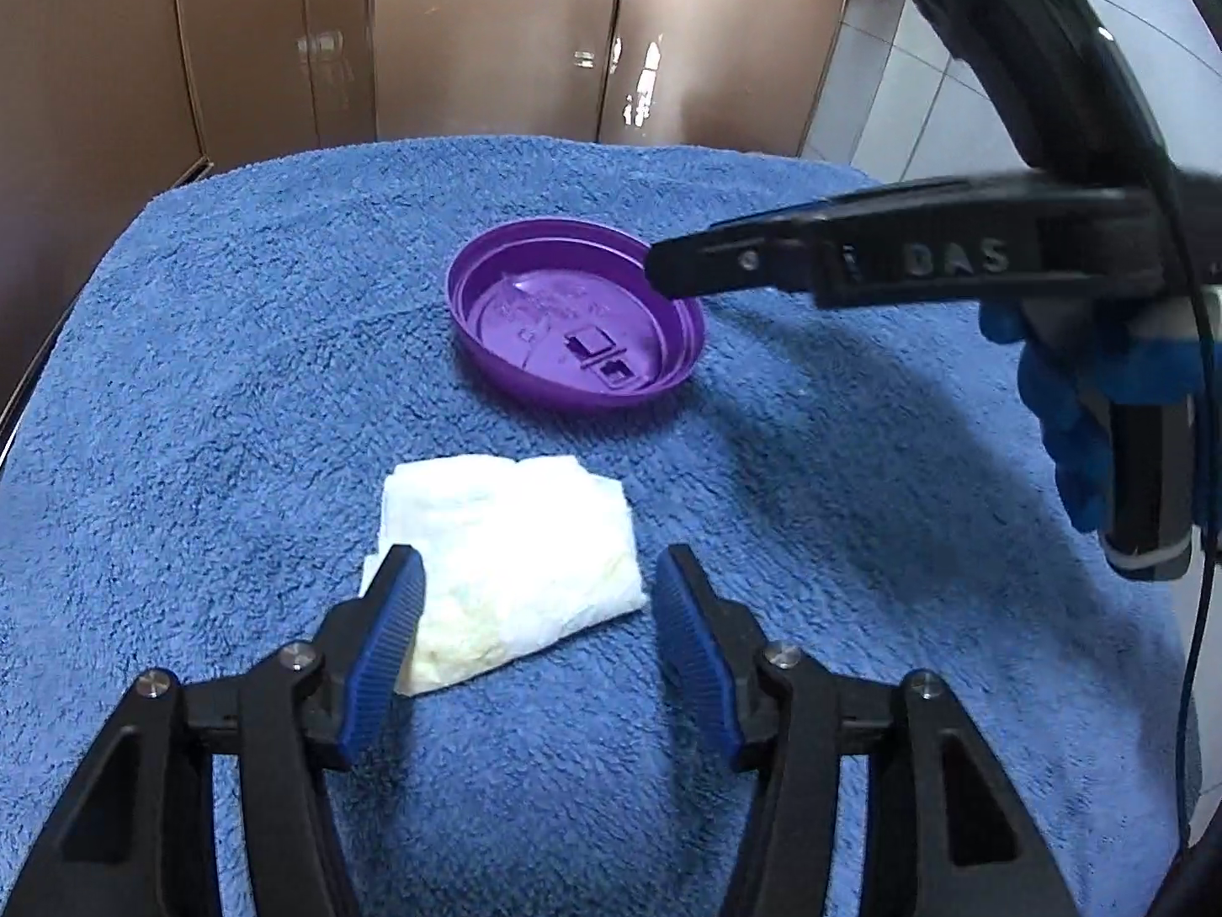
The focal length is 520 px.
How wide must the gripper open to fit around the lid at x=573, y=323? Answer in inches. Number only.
3.4

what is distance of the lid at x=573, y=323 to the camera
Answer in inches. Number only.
7.0

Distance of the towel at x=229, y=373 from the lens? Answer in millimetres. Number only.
160

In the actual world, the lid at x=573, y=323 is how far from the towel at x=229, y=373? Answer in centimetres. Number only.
12.5

